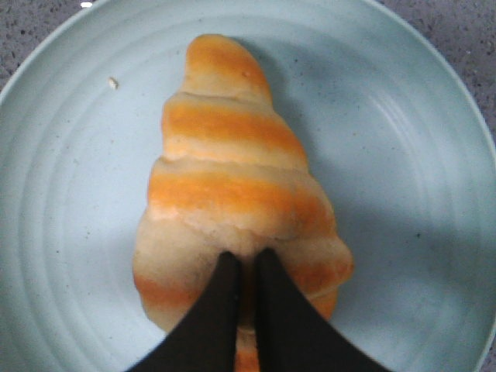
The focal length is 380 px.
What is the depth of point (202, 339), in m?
0.070
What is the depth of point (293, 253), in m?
0.119
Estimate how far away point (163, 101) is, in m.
0.160
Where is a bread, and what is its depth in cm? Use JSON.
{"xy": [231, 187], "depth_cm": 11.6}
